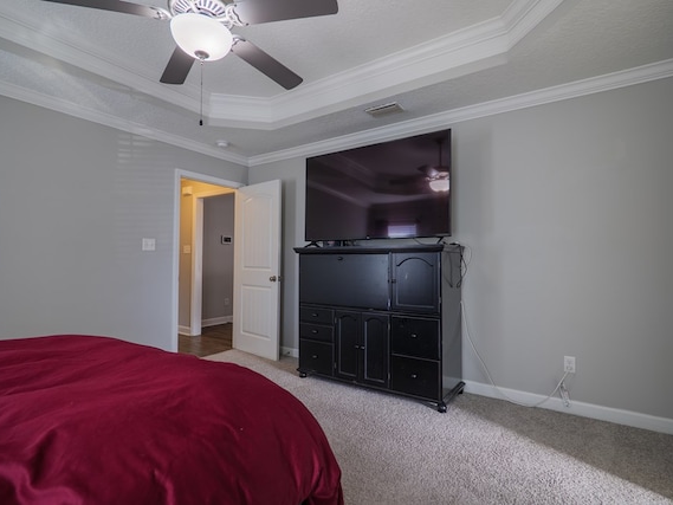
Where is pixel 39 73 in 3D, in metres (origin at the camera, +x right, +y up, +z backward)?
(-2.11, 1.27, -2.46)

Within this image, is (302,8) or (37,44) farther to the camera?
(37,44)

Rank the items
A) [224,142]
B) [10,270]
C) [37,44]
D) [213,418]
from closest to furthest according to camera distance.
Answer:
[213,418], [37,44], [10,270], [224,142]

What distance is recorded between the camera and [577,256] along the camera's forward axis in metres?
2.38

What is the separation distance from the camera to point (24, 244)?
2637mm

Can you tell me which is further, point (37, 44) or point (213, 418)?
point (37, 44)

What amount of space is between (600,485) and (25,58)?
165 inches

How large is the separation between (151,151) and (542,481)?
13.2 feet

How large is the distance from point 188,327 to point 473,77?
15.7ft

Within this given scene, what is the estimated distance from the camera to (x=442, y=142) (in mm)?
2645

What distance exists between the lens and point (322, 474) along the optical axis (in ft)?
3.63

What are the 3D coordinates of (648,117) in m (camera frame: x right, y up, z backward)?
(2.09, 0.90, -2.18)

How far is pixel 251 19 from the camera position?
1.54m

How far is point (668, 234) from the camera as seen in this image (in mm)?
2101

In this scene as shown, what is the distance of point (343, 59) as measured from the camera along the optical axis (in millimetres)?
2541

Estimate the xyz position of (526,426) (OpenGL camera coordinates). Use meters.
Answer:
(1.28, -1.17, -2.22)

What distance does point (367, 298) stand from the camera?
2815 millimetres

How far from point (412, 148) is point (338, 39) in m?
0.98

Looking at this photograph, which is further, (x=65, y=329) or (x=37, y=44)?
(x=65, y=329)

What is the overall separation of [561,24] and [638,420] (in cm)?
253

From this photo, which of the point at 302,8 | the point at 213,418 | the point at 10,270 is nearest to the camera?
the point at 213,418

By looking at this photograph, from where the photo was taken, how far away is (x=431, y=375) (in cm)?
247

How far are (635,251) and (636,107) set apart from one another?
0.98 meters
